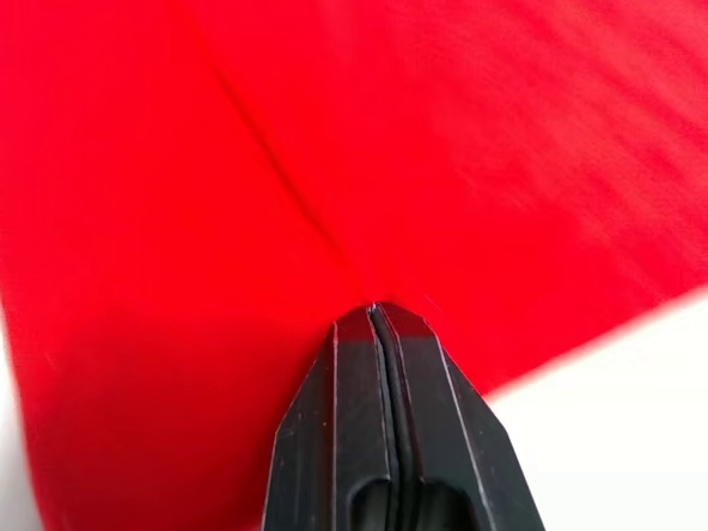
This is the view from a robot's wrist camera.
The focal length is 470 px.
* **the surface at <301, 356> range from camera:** 9.3cm
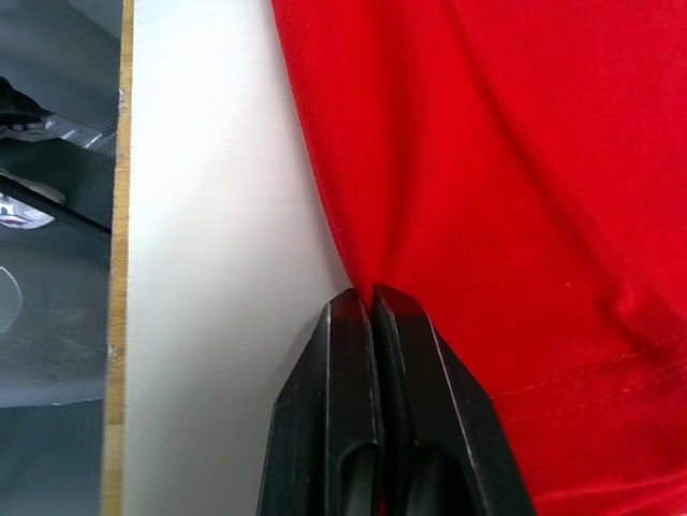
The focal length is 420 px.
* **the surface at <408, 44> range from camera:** 11.7cm
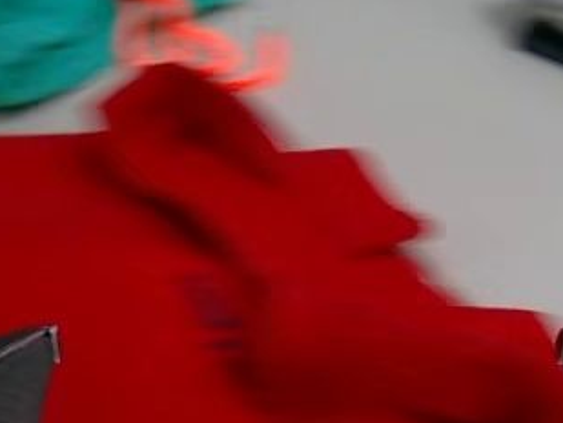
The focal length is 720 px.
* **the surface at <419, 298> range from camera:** 25.8cm
